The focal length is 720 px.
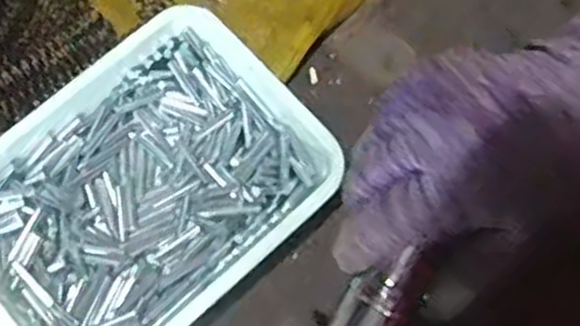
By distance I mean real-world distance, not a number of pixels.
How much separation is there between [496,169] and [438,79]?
0.139 feet

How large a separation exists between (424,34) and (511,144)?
0.499ft

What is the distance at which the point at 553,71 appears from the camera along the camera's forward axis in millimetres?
293

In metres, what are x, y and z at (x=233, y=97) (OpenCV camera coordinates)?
(-0.030, -0.035, 0.380)

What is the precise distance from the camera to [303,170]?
0.376m

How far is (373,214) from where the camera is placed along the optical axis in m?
0.288

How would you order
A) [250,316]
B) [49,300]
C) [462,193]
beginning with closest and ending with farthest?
[462,193], [49,300], [250,316]

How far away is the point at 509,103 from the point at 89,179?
21.0 centimetres

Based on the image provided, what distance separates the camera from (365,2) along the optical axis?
41.3cm

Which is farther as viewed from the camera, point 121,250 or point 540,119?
point 121,250

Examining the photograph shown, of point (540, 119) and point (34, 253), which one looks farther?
point (34, 253)

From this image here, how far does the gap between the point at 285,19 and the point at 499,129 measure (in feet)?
0.569

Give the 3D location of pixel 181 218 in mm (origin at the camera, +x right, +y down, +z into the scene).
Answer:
(-57, 28, 378)

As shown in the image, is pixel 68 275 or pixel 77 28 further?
pixel 77 28

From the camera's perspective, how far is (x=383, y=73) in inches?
16.32

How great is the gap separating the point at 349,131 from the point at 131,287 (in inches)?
5.74

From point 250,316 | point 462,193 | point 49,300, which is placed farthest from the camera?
point 250,316

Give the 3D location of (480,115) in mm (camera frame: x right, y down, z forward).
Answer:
(70, -18, 278)

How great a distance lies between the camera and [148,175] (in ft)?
1.250

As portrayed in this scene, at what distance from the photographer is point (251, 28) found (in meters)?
0.412

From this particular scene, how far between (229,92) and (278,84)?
32mm

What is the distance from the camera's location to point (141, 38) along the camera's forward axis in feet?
1.234

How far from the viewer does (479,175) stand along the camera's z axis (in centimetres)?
27.4
